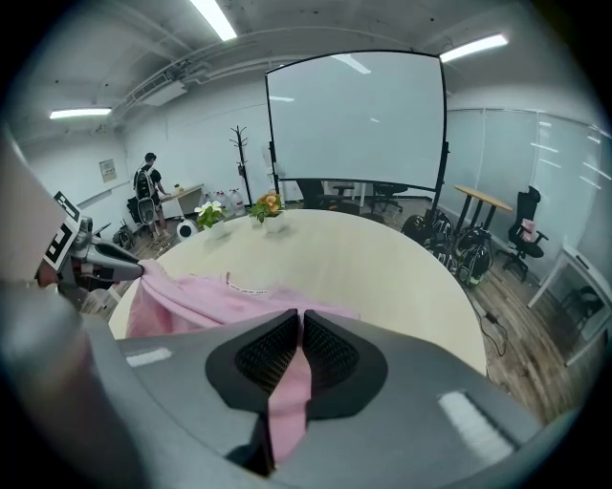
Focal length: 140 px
- Please identify which of point (x=274, y=284) and point (x=312, y=176) is nearest the camera. Tell me briefly.
- Point (x=274, y=284), I think.
- What distance is point (x=317, y=134) from the camera at (millimeters)? Tell me briefly.
- I'd estimate 851 mm.
- What's the distance between point (x=272, y=260) and point (x=312, y=176) (millimeters)? Tell me briefly.
- I'd say 848 mm.
- Point (x=403, y=212) is how far from the camera (millimeters)? Tell me briefly.
- I'd say 2470 mm.
- Tell me how far into the scene point (x=364, y=245) sits, measured from the camera. Report lengths in millimeters. Tell me briefly.
- It's about 429 mm away.
- What depth does the camera see point (x=272, y=260) at (millimeters)? Tell me briefly.
- 400 mm from the camera.
- How far apart, point to point, are point (x=264, y=263) and point (x=403, y=212) (millimeters)? Tell me briefly.
- It comes to 2985 mm.
- I'd like the distance from the camera to point (x=264, y=263). Report lengths in millimeters. Tell me briefly.
- Around 391 mm.
